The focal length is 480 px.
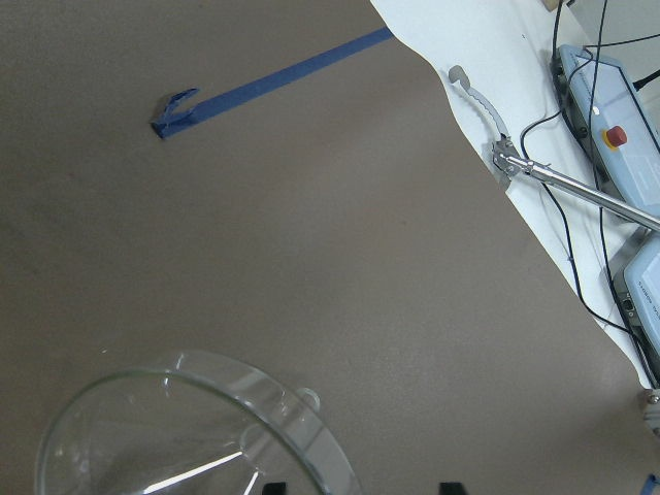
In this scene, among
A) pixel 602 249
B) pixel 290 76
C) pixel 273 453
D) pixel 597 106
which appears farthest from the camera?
pixel 597 106

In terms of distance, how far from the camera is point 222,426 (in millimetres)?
213

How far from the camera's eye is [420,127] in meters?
0.361

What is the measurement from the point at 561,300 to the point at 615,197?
0.408m

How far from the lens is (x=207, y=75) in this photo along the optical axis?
273 mm

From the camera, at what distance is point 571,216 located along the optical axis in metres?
0.655

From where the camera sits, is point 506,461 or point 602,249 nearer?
point 506,461

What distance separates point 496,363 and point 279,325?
0.161 meters

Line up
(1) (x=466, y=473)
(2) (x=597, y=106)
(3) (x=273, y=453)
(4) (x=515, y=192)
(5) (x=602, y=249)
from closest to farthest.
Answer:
(3) (x=273, y=453) < (1) (x=466, y=473) < (4) (x=515, y=192) < (5) (x=602, y=249) < (2) (x=597, y=106)

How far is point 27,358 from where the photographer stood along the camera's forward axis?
184 millimetres

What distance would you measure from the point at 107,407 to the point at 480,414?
0.214m

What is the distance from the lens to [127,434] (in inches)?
7.60

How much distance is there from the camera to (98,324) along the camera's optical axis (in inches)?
7.92

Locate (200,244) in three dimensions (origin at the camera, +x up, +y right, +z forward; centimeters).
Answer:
(0.3, -6.4, 23.7)

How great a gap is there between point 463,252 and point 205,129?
0.193 m

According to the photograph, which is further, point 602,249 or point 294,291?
point 602,249

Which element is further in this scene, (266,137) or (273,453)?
(266,137)

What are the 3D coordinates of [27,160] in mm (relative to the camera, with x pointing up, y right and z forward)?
(39, -131, 207)

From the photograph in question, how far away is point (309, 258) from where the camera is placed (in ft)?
0.882

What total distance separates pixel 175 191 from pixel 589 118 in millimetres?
667

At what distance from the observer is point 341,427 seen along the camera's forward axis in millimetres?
245

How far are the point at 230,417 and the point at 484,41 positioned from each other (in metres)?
0.639

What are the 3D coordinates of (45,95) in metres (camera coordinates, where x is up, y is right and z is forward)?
(0.072, -0.131, 0.221)
